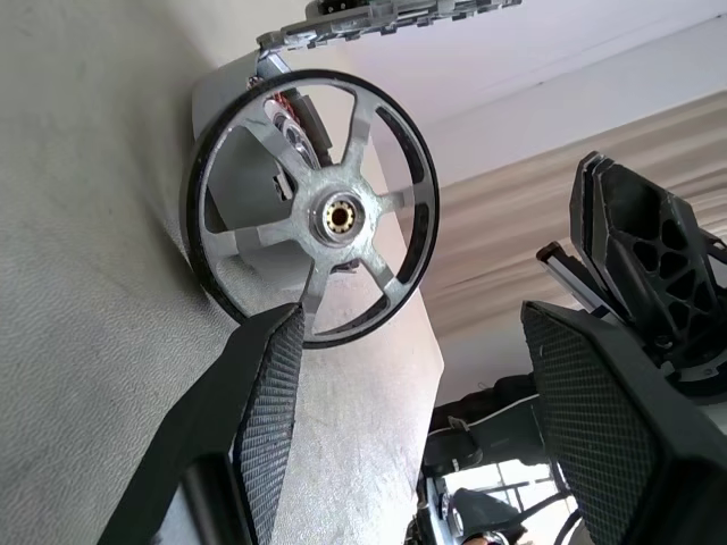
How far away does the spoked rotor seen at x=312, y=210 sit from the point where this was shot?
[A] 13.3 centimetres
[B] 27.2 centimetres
A

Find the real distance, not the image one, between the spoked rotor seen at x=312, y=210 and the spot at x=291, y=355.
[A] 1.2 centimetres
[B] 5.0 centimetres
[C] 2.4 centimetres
B

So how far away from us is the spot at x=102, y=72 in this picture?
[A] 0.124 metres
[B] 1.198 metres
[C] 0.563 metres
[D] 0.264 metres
A

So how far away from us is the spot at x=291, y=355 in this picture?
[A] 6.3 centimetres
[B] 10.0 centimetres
B

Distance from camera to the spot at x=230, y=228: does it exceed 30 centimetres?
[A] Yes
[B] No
B

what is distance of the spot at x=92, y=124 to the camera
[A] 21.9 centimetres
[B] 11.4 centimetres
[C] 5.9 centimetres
B

